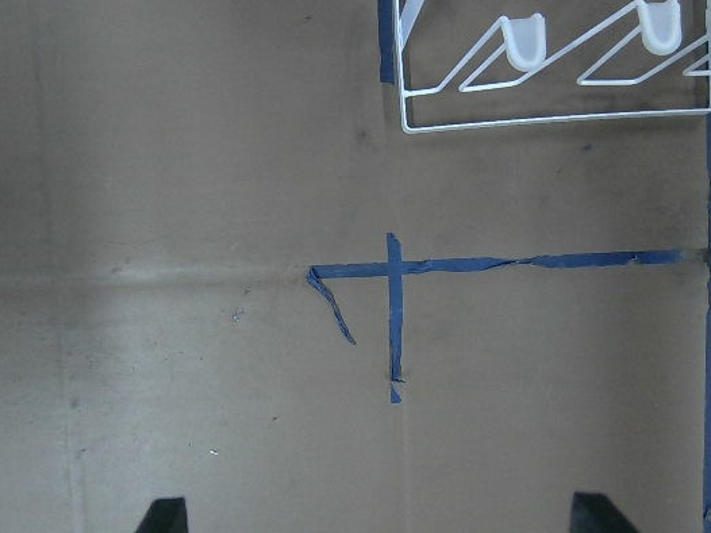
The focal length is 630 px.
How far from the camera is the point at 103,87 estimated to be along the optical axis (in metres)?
0.453

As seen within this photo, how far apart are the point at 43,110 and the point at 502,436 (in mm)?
418

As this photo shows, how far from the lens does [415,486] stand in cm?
48.1

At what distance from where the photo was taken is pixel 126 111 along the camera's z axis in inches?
17.90

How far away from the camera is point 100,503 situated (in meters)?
0.471

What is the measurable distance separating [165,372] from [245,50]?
24.5cm

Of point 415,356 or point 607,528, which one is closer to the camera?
point 607,528

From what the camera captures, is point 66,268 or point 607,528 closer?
point 607,528

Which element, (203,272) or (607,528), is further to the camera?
(203,272)

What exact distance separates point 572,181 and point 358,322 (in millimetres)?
189

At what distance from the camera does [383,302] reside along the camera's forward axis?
47.2 cm

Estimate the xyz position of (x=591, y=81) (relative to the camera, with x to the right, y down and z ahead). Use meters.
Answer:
(0.170, -0.133, 0.466)

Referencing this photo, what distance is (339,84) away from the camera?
46.1 cm

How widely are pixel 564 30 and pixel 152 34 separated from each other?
298 mm

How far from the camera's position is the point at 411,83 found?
46.3cm

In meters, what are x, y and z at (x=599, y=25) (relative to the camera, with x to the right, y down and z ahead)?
(0.174, -0.172, 0.461)

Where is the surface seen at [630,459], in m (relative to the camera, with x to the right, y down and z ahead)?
(0.211, 0.148, 0.488)

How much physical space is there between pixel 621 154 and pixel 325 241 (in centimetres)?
22.7

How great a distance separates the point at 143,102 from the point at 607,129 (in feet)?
1.114

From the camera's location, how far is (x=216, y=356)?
0.468m

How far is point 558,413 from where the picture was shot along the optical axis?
48.3cm
